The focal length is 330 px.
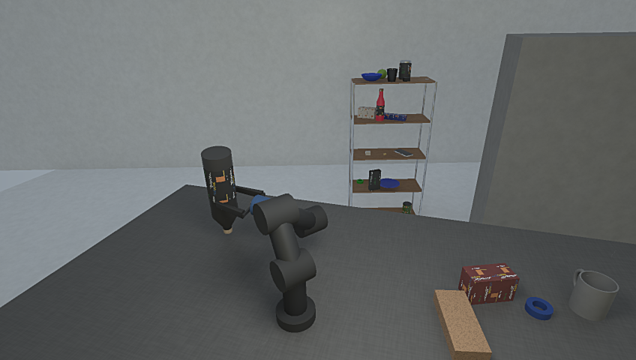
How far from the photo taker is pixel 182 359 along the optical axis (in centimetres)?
74.2

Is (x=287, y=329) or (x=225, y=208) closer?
(x=287, y=329)

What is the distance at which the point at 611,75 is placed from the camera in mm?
1668

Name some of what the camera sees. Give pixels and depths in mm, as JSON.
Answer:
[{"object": "box", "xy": [488, 283], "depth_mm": 836}, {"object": "bottle", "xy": [220, 183], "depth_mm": 1002}]

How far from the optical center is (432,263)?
101.4 cm

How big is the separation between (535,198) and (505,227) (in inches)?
42.45

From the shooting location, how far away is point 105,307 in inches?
34.82

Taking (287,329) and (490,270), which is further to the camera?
(490,270)

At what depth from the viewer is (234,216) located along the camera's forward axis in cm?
109.5

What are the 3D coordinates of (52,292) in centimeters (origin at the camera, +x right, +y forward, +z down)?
(-75.3, 94.0, 32.0)

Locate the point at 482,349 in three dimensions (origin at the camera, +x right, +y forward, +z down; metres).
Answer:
(0.350, 0.706, 0.361)

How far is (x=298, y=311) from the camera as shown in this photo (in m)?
0.796

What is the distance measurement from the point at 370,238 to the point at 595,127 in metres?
1.539

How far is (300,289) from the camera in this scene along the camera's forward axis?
2.528ft

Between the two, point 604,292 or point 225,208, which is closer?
point 604,292

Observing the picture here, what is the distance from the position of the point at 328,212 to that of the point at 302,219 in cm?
45.8

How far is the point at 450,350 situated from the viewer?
737 millimetres

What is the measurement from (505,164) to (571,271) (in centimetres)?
116.1
